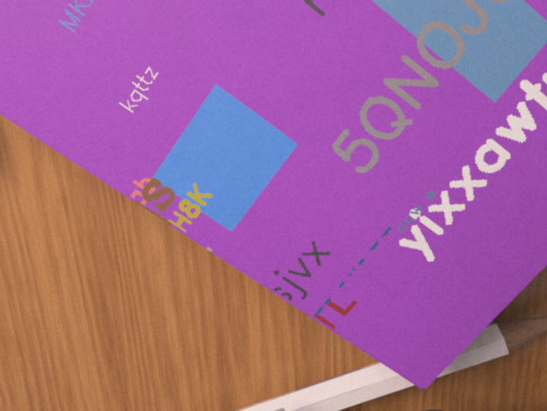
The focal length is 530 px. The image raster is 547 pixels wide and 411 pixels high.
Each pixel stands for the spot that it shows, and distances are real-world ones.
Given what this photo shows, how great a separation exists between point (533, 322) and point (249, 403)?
82 millimetres

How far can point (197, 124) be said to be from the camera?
101 mm

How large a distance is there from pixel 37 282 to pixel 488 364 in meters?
0.126

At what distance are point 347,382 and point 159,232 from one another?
0.211 ft

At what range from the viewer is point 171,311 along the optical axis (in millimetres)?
146

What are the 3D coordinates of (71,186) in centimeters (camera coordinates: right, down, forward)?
(-5.0, -0.5, 13.5)

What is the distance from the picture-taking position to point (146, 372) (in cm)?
15.3

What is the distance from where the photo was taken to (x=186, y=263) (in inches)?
5.55

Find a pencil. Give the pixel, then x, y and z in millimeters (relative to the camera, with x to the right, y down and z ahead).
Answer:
(389,381), at (31, 47, 140)

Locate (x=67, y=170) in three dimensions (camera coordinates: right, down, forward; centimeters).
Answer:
(-5.1, -0.9, 13.4)

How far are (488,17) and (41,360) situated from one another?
0.141 meters

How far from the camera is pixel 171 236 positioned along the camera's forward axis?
13.9 cm

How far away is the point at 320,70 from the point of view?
0.097 meters

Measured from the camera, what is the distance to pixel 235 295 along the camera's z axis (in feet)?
0.471

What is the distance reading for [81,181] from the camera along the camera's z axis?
135 mm
